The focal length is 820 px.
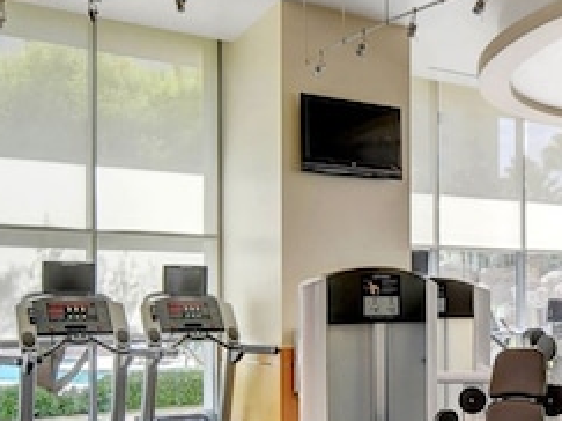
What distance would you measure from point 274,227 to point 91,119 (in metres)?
2.15

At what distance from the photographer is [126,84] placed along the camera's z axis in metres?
8.82

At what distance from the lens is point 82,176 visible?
847 centimetres

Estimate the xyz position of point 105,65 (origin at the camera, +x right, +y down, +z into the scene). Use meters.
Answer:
(-1.66, -1.38, 8.77)

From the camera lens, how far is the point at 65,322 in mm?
6820

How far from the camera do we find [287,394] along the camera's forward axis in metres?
7.60

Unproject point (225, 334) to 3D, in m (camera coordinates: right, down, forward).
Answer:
(-0.49, 1.13, 7.55)

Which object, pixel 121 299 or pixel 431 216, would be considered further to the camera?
pixel 431 216

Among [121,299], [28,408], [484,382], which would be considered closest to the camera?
[484,382]

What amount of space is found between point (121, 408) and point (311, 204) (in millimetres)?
2505

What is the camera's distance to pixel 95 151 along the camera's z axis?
8.55 metres

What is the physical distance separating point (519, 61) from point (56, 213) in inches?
182

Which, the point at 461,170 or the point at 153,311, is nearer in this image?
the point at 153,311

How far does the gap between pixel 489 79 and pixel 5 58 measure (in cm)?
459

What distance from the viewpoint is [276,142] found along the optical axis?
25.8ft

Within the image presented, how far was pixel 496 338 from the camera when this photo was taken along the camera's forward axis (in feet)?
26.3

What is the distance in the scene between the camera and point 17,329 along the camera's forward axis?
730cm

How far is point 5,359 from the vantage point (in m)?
6.56

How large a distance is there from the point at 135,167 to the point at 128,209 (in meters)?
0.43

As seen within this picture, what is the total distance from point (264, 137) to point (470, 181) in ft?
11.9

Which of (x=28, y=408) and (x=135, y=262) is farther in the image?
(x=135, y=262)

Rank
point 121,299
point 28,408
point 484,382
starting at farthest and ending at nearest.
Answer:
1. point 121,299
2. point 28,408
3. point 484,382

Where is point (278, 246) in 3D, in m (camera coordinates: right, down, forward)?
(0.00, 0.34, 7.72)
